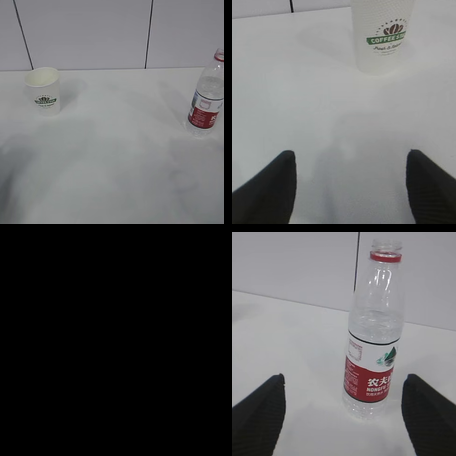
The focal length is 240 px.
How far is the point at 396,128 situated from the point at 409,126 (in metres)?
0.016

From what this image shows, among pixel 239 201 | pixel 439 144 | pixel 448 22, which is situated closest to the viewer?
pixel 239 201

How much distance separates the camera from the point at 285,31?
1.420 ft

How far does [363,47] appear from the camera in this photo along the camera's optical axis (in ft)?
1.029

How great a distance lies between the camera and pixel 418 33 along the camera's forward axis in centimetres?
42.8

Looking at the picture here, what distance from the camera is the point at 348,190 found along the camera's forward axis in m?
0.222

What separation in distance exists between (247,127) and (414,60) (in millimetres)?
251

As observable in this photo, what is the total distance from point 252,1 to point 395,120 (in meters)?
0.364

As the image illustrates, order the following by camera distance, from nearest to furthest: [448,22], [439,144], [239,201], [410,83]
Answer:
[239,201] < [439,144] < [410,83] < [448,22]

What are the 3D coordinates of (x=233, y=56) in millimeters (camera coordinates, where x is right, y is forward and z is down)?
(-170, 377, -85)

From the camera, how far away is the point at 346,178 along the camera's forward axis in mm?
231

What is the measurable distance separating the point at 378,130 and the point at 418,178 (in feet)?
0.558

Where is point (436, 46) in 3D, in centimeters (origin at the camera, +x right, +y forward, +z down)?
(15.1, 39.7, -10.7)

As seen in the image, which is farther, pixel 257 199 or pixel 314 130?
pixel 314 130

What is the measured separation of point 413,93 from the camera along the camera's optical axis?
1.037 feet

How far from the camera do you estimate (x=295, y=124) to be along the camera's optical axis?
279 millimetres

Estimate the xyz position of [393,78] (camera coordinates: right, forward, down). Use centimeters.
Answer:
(6.9, 33.8, -4.6)

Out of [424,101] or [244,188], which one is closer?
[244,188]

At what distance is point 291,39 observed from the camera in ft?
1.365

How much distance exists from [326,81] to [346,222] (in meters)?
0.188

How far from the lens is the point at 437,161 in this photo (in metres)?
0.243

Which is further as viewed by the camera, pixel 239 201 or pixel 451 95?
pixel 451 95

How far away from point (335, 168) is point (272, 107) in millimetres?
117
